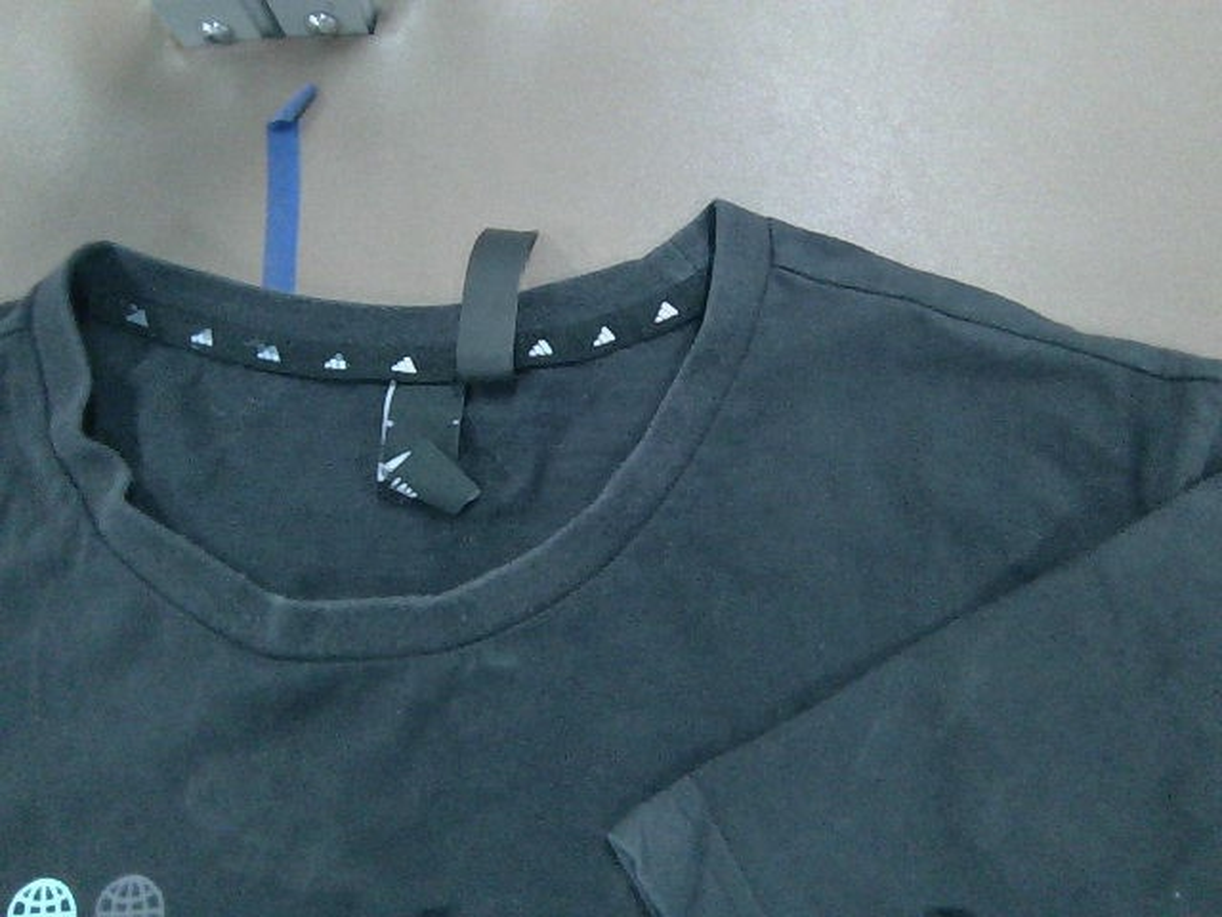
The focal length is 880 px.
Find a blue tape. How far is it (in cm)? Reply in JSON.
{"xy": [281, 128], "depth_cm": 27.4}
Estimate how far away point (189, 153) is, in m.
0.273
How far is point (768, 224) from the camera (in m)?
0.254
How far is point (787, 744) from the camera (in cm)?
22.7
